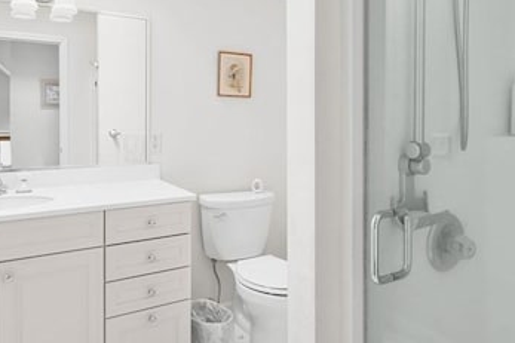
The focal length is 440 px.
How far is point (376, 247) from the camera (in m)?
1.10
